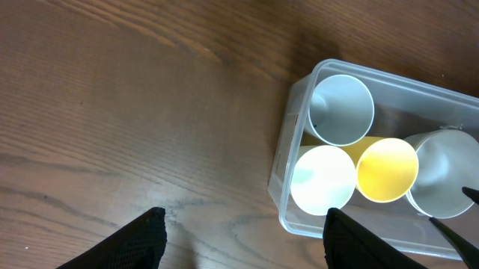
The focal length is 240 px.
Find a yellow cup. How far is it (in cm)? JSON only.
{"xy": [383, 156], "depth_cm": 28.5}
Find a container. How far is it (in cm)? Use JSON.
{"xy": [418, 107], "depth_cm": 34.1}
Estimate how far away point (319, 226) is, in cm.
27.1
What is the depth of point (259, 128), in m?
0.341
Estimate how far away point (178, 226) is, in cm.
33.3
